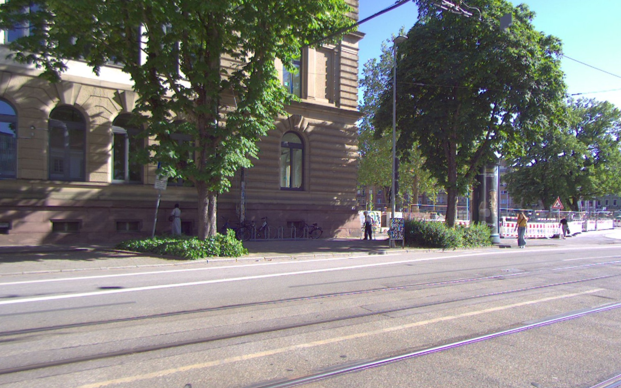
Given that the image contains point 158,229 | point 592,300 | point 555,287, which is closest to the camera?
point 592,300

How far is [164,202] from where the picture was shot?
17604 mm

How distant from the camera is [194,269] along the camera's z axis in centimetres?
975

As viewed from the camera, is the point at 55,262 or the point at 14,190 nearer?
the point at 55,262

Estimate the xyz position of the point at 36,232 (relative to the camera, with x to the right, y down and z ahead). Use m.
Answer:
(-10.45, 1.40, 15.22)

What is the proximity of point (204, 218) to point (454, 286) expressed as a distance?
8.27 meters

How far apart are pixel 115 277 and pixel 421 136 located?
49.2ft

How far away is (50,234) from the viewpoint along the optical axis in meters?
15.4

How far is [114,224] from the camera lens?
55.4 ft

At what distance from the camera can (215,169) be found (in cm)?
1229

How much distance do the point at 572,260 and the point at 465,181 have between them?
25.0ft

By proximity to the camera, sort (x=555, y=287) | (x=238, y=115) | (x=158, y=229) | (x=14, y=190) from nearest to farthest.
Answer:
(x=555, y=287), (x=238, y=115), (x=14, y=190), (x=158, y=229)

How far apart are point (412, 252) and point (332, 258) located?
387 centimetres

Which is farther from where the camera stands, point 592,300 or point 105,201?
point 105,201

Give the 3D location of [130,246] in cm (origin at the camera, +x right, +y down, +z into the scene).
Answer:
(-626, 174, 1379)

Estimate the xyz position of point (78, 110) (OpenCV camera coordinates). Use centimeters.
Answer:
(-955, -328, 1657)

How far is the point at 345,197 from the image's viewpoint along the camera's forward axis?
22537mm

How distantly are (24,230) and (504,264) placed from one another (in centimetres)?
1683

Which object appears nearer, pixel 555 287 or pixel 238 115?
pixel 555 287

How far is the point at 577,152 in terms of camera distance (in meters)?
59.4

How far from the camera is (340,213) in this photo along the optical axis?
22160mm

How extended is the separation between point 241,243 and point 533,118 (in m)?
13.0

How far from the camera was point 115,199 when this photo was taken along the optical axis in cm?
1656
